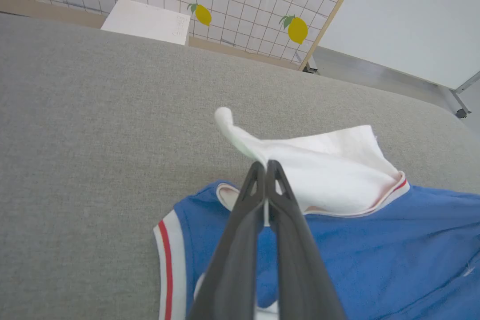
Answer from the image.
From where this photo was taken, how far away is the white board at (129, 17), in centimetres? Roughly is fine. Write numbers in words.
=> Sixty-three centimetres.
